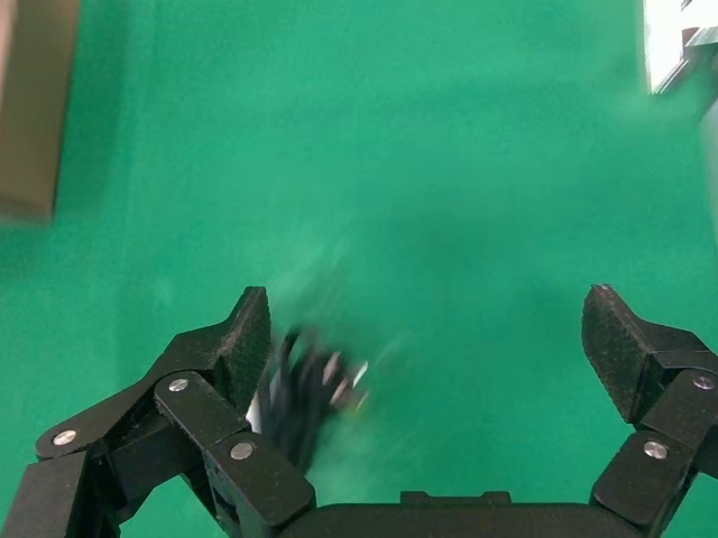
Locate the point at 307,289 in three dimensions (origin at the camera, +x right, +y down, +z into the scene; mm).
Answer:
(-29, 12, 287)

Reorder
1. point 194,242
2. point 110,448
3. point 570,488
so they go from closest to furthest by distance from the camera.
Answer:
point 110,448
point 570,488
point 194,242

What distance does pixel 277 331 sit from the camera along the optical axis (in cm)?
28.9

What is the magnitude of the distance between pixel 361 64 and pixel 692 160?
0.633ft

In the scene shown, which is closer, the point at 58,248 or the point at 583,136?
the point at 583,136

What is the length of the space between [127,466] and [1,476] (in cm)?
30.4

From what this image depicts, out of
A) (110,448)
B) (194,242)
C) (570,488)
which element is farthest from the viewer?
(194,242)

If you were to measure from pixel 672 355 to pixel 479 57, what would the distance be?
0.221 meters

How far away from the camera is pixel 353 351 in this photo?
275mm

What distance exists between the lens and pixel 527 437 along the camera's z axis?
0.808 feet

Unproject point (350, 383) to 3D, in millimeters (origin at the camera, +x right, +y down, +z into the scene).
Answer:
(-4, 64, 274)

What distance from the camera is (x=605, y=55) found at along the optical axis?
0.260m

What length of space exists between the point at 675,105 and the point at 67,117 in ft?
1.248

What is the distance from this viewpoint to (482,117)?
0.896ft

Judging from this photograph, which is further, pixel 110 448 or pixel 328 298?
pixel 328 298

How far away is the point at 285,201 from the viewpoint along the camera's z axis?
0.299 m

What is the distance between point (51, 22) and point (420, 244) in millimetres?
280

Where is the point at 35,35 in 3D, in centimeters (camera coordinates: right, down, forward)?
(-20.1, -14.6, 32.0)

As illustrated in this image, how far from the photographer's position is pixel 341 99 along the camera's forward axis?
29.8 cm

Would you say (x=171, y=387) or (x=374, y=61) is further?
(x=374, y=61)

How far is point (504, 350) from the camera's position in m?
0.255

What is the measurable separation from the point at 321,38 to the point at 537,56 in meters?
0.132

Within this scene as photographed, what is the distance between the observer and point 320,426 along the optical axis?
0.275m
